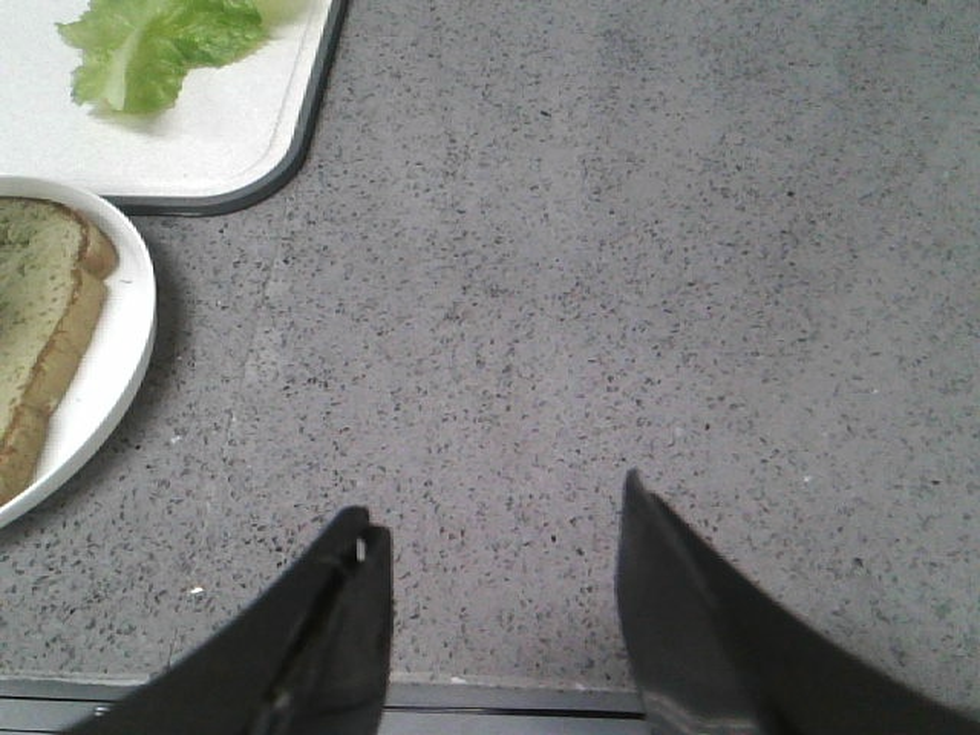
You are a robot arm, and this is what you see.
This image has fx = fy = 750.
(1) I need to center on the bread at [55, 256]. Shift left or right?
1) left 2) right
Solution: 1
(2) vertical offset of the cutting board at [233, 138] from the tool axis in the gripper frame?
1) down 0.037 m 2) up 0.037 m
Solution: 2
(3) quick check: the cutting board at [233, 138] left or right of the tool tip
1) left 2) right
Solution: 1
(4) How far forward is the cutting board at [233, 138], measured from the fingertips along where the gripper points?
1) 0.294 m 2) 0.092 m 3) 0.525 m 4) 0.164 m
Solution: 1
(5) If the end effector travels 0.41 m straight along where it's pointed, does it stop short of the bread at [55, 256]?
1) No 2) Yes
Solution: 1
